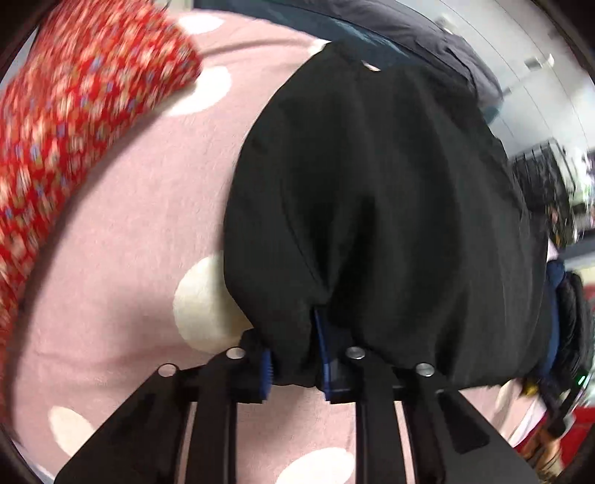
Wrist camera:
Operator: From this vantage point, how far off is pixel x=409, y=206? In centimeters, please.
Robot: 13.5 centimeters.
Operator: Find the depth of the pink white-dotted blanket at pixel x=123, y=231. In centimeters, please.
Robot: 11.9 centimeters.
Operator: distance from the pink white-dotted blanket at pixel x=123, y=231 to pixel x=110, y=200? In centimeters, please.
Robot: 2.6 centimeters.
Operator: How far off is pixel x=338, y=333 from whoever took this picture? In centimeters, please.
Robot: 9.6 centimeters.
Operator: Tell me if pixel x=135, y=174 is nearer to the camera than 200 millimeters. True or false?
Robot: True.
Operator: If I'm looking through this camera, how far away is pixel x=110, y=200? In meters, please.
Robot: 0.116 meters.
